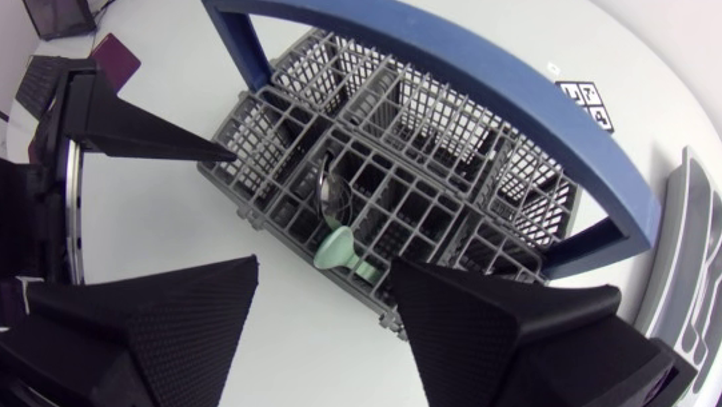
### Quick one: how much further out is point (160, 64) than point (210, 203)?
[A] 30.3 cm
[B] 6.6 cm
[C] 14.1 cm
[B] 6.6 cm

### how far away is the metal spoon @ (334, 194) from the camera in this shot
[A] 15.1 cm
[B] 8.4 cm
[A] 15.1 cm

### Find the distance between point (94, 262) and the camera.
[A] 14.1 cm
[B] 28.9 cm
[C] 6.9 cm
[B] 28.9 cm

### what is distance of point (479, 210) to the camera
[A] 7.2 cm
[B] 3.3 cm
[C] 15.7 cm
[C] 15.7 cm

